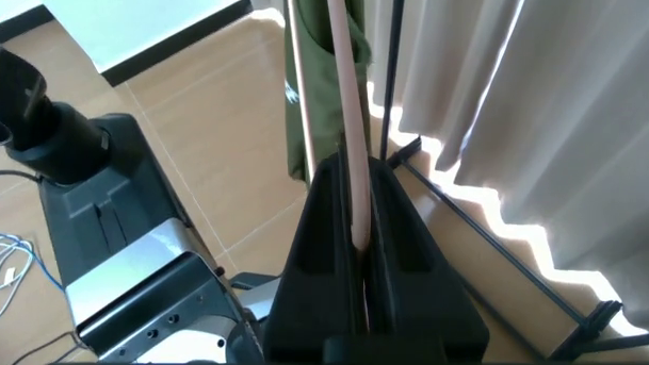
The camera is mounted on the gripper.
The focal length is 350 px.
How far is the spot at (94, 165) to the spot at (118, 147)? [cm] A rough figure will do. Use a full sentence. Measured point to point, the spot at (94, 165) and the spot at (118, 147) are 4 centimetres apart.
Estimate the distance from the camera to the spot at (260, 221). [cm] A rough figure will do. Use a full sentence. In camera coordinates, the spot at (260, 221) has a depth of 119 centimetres.
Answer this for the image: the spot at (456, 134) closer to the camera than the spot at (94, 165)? No
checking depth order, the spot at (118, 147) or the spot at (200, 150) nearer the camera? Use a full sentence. Comparing the spot at (118, 147) with the spot at (200, 150), the nearer to the camera is the spot at (118, 147).
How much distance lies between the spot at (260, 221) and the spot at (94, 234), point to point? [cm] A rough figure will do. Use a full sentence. The vector from the spot at (260, 221) to the spot at (94, 234) has a length of 80 centimetres.
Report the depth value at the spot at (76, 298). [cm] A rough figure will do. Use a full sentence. The camera is separated from the spot at (76, 298) by 36 centimetres.
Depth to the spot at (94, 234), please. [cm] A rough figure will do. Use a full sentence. Relative to the camera, the spot at (94, 234) sits at a depth of 40 centimetres.
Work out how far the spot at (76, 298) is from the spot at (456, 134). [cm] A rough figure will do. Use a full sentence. A string stretched from the spot at (76, 298) to the spot at (456, 134) would measure 96 centimetres.
